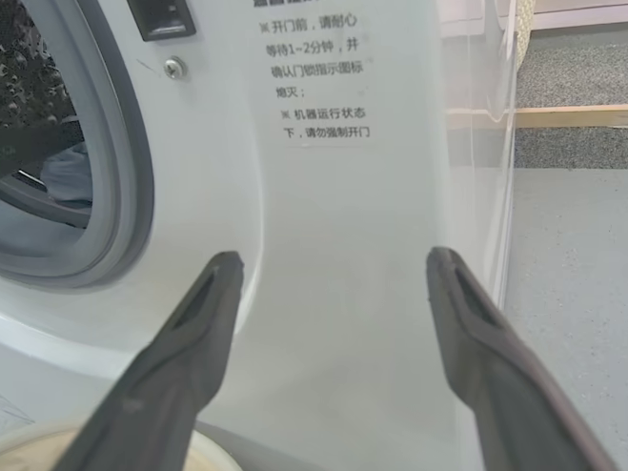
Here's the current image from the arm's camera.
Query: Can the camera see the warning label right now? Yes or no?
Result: Yes.
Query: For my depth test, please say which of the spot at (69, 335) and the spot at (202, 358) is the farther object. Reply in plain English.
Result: In terms of distance to the camera, between the spot at (69, 335) and the spot at (202, 358) the larger belongs to the spot at (69, 335).
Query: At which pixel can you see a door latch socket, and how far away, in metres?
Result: (157, 5), 0.162 meters
